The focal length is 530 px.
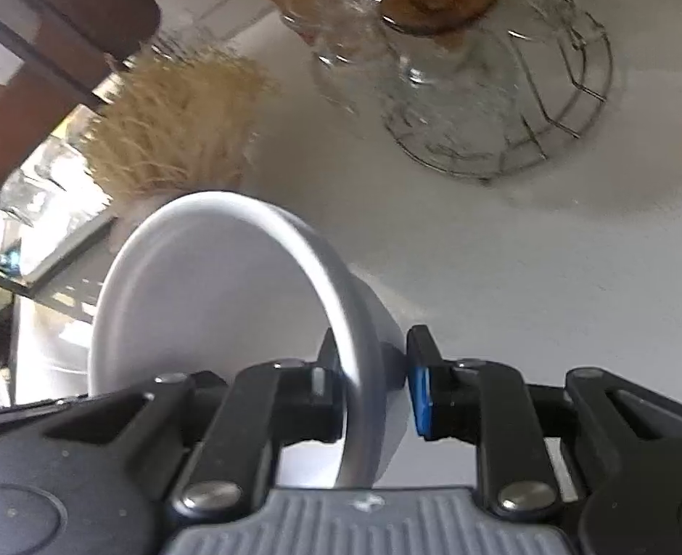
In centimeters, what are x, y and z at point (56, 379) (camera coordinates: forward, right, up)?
(50.2, -29.9, -11.5)

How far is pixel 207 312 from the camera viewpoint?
18.1 centimetres

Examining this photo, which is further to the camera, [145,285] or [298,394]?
[145,285]

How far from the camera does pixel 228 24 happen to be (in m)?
0.520

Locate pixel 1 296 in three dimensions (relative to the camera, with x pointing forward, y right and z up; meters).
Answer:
(0.642, -0.474, -0.041)

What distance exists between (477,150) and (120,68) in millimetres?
337

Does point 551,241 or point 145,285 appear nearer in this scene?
point 145,285

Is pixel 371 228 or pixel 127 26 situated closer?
pixel 371 228

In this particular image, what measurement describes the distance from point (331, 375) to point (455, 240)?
24.2cm

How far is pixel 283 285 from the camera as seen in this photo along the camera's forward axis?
17.7 cm

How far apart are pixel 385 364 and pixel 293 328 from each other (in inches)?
2.69

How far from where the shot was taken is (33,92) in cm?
42.2

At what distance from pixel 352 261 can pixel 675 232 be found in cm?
20.8

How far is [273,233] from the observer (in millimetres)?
128

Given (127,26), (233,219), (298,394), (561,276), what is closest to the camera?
(298,394)

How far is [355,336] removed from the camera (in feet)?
0.374

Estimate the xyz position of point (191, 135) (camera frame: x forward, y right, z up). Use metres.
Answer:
(0.348, -0.103, 0.095)

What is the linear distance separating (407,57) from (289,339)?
16.4 centimetres

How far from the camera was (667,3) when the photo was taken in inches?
11.58

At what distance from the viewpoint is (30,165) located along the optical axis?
51.5 centimetres

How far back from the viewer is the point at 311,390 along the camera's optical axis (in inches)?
3.93

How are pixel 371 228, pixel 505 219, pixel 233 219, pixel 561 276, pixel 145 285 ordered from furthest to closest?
pixel 371 228 → pixel 505 219 → pixel 561 276 → pixel 145 285 → pixel 233 219

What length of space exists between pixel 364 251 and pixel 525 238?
11.0 cm
